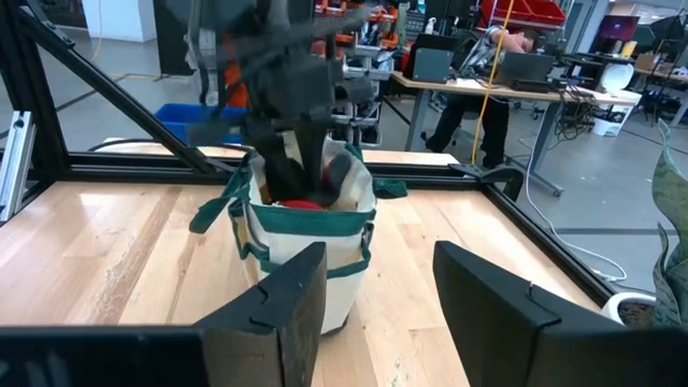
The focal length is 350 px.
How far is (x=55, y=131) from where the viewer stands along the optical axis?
499mm

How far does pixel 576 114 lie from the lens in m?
2.738

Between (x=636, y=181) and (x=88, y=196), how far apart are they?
417.7 cm

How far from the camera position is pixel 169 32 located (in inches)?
146.27

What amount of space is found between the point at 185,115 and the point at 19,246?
78.67 inches

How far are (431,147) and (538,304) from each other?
2941 millimetres

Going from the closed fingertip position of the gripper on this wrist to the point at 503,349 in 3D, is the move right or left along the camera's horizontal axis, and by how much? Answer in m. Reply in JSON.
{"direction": "right", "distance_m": 0.020}

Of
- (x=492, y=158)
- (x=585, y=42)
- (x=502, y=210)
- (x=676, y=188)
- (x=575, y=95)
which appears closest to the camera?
(x=676, y=188)

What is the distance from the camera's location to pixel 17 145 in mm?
460

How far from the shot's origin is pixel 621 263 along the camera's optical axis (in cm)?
200.9

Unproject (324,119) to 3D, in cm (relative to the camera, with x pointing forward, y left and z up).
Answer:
(31.5, 1.9, 6.9)

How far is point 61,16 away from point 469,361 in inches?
239.67

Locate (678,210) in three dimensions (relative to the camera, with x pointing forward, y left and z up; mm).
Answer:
(252, -245, -11)

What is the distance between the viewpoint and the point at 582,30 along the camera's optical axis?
4694 millimetres

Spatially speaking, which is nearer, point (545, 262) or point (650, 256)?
point (545, 262)

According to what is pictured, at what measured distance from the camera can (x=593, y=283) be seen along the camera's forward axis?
1.430 ft

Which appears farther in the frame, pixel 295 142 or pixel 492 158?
pixel 492 158

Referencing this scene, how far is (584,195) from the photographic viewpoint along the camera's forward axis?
2.817 metres

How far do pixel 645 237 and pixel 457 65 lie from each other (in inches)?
68.51

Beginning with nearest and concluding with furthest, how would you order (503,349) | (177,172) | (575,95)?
1. (503,349)
2. (177,172)
3. (575,95)

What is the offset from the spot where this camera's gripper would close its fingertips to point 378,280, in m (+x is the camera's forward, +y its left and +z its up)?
(0.312, -0.030, -0.084)

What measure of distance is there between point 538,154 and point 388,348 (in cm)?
297.1

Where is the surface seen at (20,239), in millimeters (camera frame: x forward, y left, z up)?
(408, 386, -52)

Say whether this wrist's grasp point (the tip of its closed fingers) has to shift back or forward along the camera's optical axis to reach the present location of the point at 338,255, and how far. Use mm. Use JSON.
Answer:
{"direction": "forward", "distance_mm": 166}

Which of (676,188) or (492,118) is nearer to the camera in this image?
(676,188)

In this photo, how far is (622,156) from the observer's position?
3889 mm

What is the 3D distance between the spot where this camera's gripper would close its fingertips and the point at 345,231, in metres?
0.157
